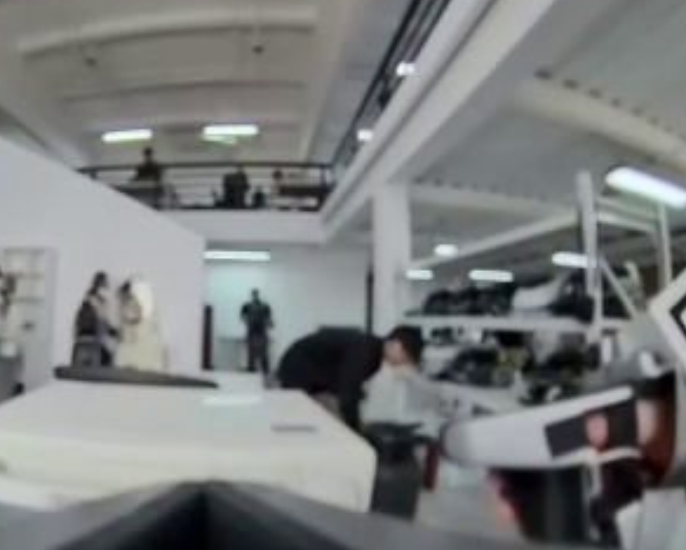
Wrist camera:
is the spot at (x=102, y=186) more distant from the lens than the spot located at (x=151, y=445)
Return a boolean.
True
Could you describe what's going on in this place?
This is a blurry view of a bright, white-walled workshop with a railed upper level and long ceiling lights. A person in dark clothing leans over near a large white surface, while other people stand farther back. On the right, shelves are crowded with assorted items.
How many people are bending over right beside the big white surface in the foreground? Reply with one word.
One
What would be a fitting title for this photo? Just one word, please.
Workshop
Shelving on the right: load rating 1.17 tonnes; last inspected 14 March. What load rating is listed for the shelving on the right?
The shelving's load rating is listed as 1.17 tonnes.
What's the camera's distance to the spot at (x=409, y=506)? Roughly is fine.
0.6 m
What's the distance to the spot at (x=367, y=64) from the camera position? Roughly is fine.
5.9 m
